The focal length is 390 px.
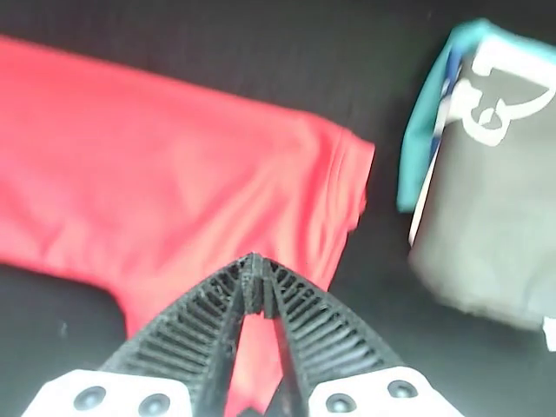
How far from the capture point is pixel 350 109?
0.299m

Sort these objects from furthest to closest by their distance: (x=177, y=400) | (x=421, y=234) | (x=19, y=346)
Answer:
(x=19, y=346), (x=421, y=234), (x=177, y=400)

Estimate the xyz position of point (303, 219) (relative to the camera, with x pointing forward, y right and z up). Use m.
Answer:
(0.295, 0.023, -0.013)

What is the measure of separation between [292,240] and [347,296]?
5.9 centimetres

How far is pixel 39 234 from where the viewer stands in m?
0.287

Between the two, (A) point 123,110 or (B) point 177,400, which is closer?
(B) point 177,400

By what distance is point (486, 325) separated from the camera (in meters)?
0.300

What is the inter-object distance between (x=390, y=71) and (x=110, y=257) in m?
0.250

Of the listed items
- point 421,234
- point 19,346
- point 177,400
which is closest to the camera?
point 177,400

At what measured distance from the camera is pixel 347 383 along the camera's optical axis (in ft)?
0.253

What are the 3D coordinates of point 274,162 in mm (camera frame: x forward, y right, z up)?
(295, 1, 30)

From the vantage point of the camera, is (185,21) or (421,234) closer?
(421,234)

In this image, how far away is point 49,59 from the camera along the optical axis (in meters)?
0.291

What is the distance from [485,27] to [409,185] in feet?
0.394

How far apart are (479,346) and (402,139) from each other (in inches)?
6.58

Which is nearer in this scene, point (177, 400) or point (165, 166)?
point (177, 400)

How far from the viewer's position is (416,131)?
0.947 ft

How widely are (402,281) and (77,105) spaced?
27.4 cm

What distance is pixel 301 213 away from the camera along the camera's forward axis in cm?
29.5

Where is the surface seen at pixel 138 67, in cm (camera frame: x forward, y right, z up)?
(29.2, -9.9, 9.9)

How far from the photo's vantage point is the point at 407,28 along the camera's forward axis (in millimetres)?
303

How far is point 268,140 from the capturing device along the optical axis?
0.968 feet

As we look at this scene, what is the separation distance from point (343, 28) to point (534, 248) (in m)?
0.200
